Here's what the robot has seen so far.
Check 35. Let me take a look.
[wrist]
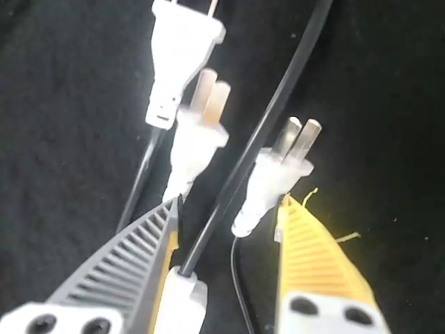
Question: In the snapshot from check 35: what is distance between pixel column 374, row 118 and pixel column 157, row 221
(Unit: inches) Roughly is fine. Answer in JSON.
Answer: {"answer_in": 4}

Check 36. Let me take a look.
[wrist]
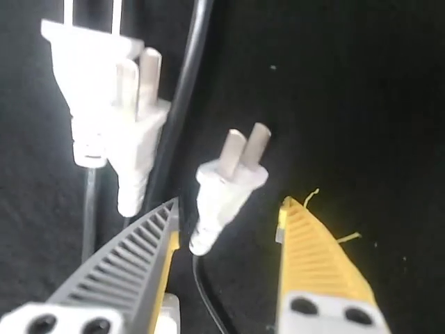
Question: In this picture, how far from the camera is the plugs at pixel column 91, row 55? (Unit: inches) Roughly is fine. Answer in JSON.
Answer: {"answer_in": 4}

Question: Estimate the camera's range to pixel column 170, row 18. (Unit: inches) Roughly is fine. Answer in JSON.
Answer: {"answer_in": 4}

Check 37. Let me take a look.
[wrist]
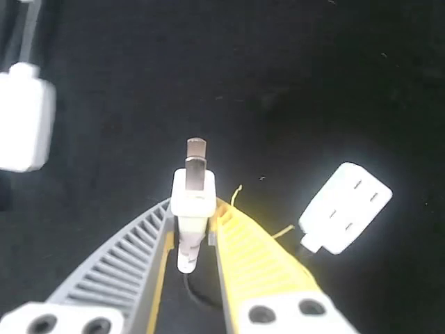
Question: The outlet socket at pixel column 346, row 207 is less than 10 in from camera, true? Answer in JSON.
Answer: {"answer": true}

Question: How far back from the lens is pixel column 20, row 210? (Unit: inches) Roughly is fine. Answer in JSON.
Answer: {"answer_in": 8}

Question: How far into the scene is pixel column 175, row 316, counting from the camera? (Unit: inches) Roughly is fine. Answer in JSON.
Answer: {"answer_in": 8}

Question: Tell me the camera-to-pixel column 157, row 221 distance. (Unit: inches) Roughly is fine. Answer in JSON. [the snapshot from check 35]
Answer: {"answer_in": 4}

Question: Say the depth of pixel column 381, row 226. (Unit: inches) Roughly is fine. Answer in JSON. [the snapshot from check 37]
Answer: {"answer_in": 8}

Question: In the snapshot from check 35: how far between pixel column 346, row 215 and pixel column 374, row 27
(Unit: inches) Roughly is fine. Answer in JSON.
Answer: {"answer_in": 3}

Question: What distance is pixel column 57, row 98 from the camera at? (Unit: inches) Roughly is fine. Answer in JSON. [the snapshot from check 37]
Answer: {"answer_in": 8}

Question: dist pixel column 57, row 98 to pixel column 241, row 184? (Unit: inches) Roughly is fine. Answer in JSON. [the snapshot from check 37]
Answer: {"answer_in": 5}

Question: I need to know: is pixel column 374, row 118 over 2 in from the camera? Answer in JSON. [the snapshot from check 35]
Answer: {"answer": true}

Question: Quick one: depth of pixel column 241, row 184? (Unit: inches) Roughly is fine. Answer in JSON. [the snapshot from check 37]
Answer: {"answer_in": 8}

